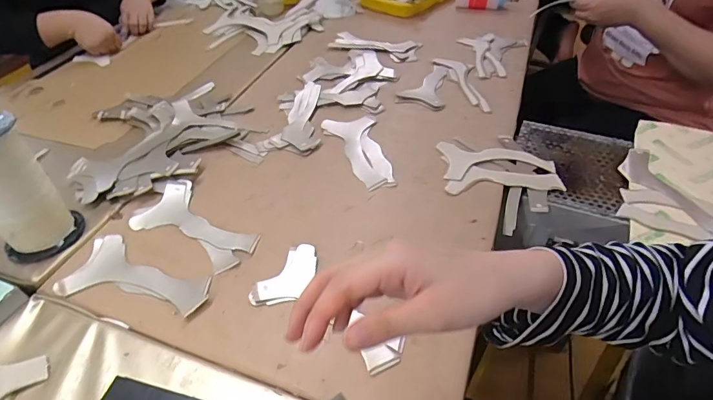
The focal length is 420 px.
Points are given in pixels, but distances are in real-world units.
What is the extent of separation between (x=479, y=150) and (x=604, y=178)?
0.639 ft

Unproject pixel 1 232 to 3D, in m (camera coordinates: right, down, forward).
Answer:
(-0.439, 0.040, 0.525)

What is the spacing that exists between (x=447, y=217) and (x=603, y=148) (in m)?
0.326

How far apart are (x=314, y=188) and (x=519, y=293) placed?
41.5cm

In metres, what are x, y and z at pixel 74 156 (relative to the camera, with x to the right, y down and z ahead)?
(-0.459, -0.071, 0.690)

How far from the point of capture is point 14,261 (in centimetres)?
54.6

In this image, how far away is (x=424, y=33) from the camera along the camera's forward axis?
98.4 cm

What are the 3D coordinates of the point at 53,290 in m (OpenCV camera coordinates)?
(-0.368, 0.109, 0.514)

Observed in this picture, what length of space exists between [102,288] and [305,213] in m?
0.268

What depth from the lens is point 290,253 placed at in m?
0.546

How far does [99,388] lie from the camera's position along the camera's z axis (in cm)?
43.2

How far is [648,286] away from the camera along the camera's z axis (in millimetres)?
334

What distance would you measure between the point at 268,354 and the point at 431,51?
2.343 feet

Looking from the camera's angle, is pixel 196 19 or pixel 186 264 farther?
pixel 196 19

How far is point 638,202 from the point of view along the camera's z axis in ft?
2.002

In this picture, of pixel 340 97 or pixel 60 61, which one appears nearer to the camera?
pixel 340 97

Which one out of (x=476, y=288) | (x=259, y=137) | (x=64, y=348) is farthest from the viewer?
(x=259, y=137)

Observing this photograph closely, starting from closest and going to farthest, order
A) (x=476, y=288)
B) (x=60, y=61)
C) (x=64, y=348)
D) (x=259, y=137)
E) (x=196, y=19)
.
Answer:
(x=476, y=288) → (x=64, y=348) → (x=259, y=137) → (x=60, y=61) → (x=196, y=19)

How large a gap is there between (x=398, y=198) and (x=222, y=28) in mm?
754

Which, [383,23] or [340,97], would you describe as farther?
[383,23]

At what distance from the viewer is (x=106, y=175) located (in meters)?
0.652

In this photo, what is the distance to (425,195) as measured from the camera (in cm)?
60.9

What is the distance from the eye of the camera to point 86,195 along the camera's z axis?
0.628 metres
